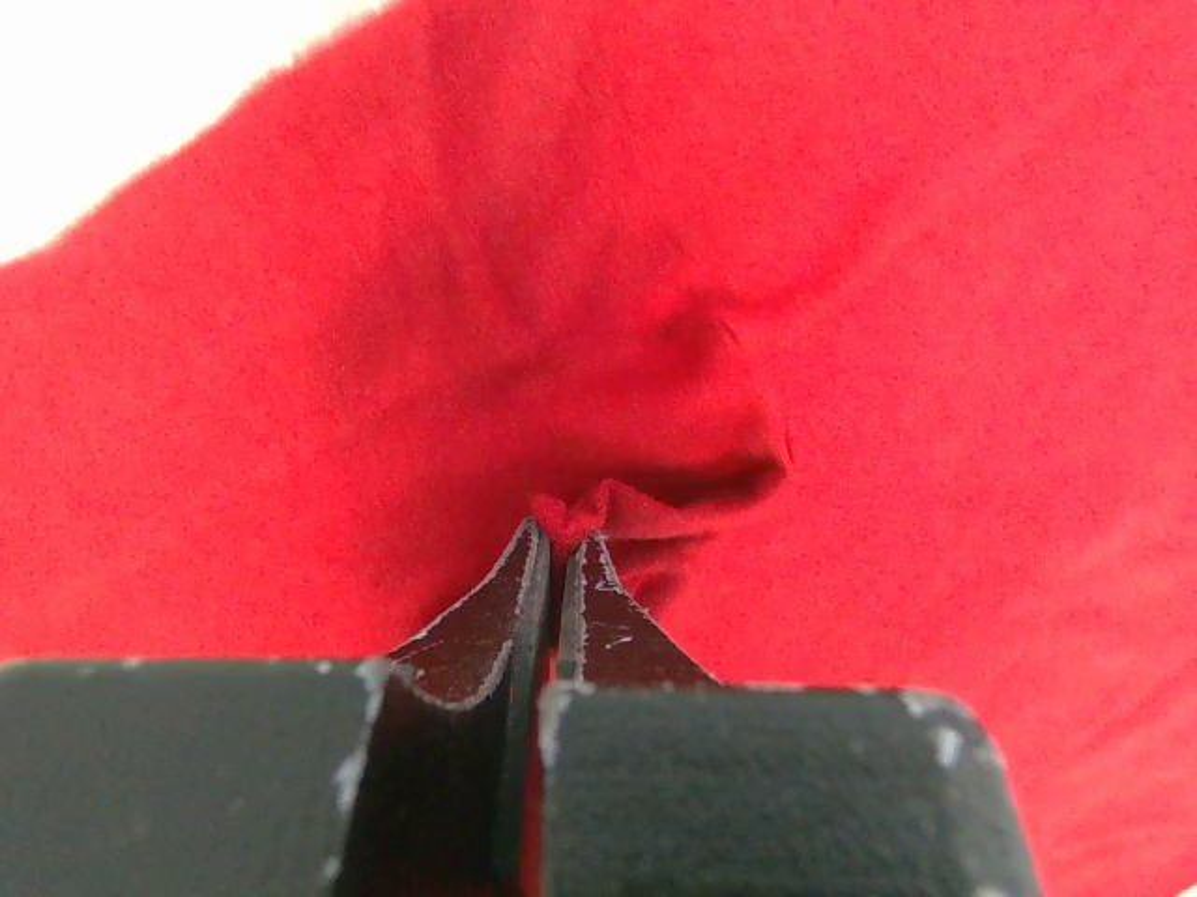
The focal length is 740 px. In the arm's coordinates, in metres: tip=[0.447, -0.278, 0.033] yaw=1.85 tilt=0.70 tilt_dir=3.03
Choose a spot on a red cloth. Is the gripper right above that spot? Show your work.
Red cloth: pixel (805, 298)
Spot straight below the gripper: (554, 523)
Gap right in the image ≈ 0.057 m
Gap up in the image ≈ 0.048 m
Image right, in the arm's axes = (cos(yaw), sin(yaw)) = (cos(1.85), sin(1.85)) = (-0.276, 0.961)
Image up, in the arm's axes = (-sin(yaw), cos(yaw)) = (-0.961, -0.276)
Move = gap right × image right + gap up × image up = 0.057 × (-0.276, 0.961) + 0.048 × (-0.961, -0.276) = (-0.062, 0.042) m
Target = tip + move = (0.447, -0.278) + (-0.062, 0.042) = (0.385, -0.236) m
Distance to move = √((-0.062)² + 0.042²) = 0.075 m
Lined up (within 0.02 m)? 0.075 ≥ 0.02, so no
